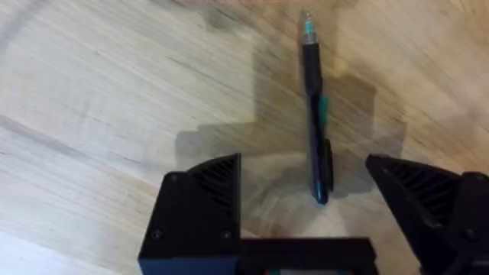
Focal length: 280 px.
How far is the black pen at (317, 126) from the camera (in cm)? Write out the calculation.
Actual size: about 14.4 cm
Opposite edges: (309, 14), (324, 204)
Size in the image = sqrt((324 - 309)^2 + (204 - 14)^2) = 191 px
Distance = focal length * actual size / size in the image = 280 * 14.4 / 191 = 21.1 cm
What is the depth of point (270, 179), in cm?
22.6
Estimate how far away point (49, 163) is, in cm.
19.8
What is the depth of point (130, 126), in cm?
19.6
